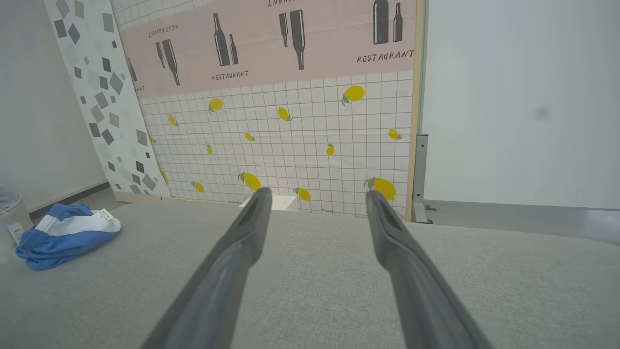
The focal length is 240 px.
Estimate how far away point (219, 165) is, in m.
1.150
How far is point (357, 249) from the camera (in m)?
0.357
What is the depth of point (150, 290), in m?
0.311
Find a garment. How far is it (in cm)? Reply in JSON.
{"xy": [65, 235], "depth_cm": 39.0}
